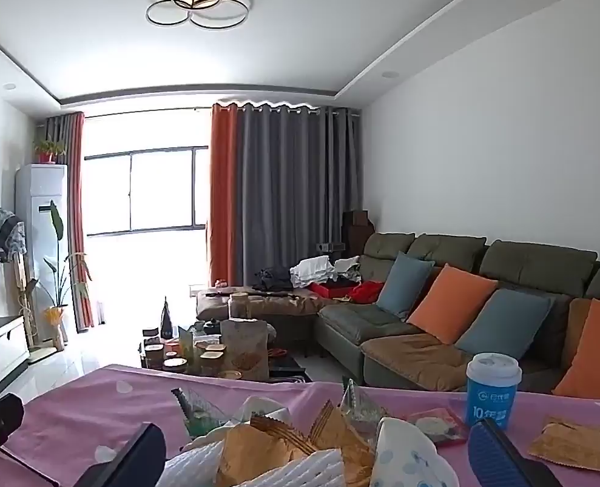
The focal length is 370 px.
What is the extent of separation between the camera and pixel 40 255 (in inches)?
109.57

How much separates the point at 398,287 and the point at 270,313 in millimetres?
850

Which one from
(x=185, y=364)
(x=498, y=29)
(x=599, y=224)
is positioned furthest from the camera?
(x=498, y=29)

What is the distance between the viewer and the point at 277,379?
1.197m

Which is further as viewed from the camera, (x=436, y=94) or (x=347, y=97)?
(x=347, y=97)

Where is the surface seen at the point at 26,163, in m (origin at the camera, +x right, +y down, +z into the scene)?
(-2.775, -0.992, 3.023)

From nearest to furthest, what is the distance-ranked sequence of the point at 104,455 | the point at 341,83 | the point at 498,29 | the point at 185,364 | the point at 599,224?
the point at 104,455 → the point at 185,364 → the point at 599,224 → the point at 498,29 → the point at 341,83

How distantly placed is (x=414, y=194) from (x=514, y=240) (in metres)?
1.235

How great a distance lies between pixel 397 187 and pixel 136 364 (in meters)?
2.668

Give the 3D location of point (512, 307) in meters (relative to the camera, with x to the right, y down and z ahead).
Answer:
(0.913, 0.239, 1.396)

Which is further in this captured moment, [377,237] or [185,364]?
[377,237]

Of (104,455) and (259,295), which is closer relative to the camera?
(104,455)

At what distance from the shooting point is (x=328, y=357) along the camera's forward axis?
7.873 ft

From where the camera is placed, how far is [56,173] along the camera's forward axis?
117.54 inches

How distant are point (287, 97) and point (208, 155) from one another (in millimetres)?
1037

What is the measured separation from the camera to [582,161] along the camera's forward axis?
140.2 centimetres

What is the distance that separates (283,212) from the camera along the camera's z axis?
3889mm

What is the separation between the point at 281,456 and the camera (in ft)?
0.632

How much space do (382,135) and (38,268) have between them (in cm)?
349.8

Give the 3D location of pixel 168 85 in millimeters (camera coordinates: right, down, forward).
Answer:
(-1261, -1596, 3254)

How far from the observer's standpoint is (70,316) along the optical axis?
307.1 centimetres

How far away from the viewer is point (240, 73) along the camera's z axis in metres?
3.206

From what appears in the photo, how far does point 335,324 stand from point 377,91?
2.486m
